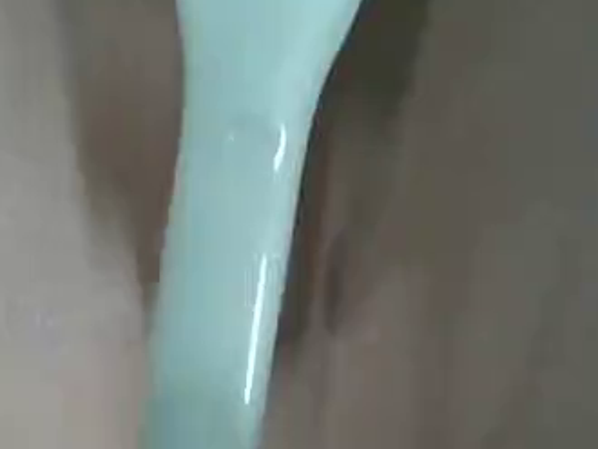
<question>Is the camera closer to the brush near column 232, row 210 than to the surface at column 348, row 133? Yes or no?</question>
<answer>Yes</answer>
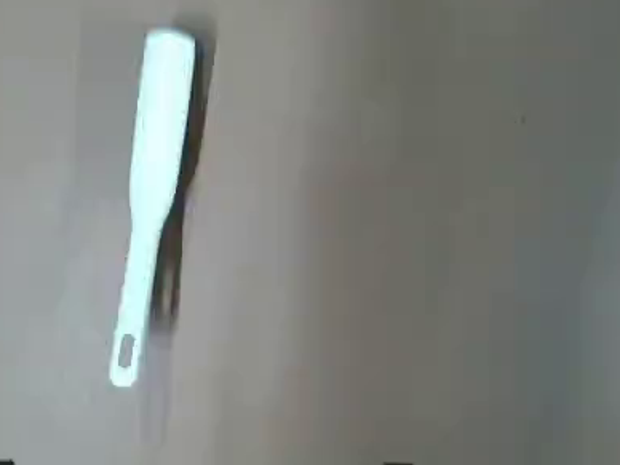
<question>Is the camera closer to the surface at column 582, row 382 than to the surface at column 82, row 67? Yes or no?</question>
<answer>No</answer>
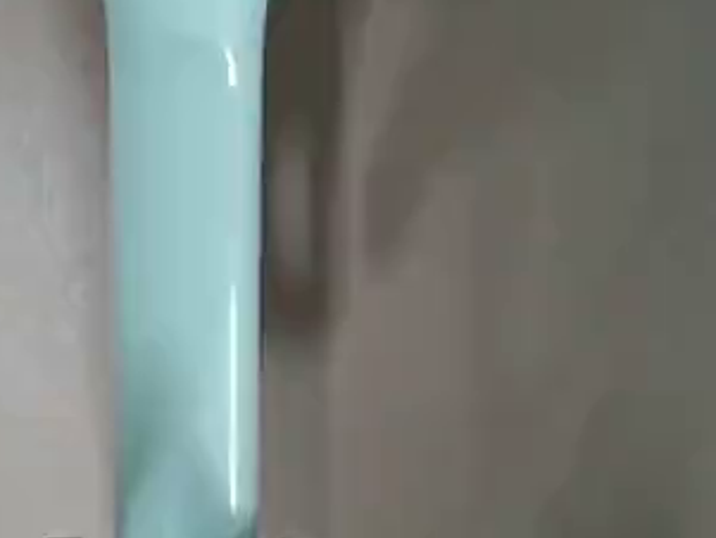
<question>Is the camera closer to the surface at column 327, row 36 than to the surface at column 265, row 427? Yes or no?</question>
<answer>Yes</answer>
